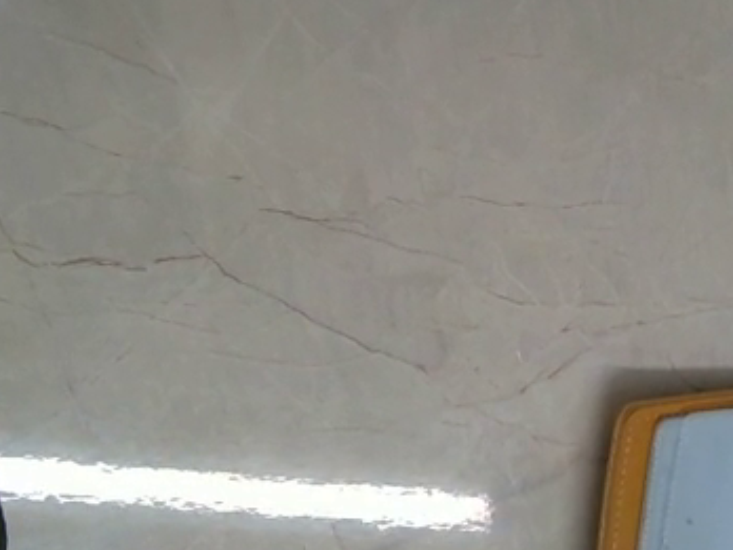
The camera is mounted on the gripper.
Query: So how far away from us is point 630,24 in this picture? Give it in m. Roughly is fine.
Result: Roughly 0.19 metres.
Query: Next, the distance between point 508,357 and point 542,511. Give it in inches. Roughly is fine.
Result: Roughly 2 inches.
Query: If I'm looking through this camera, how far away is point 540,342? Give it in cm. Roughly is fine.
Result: Roughly 21 centimetres.
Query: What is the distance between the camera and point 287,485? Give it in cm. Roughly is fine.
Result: Roughly 19 centimetres.
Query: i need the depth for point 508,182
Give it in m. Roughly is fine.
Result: Roughly 0.19 metres.
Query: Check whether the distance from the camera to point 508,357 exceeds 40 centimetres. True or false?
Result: False.
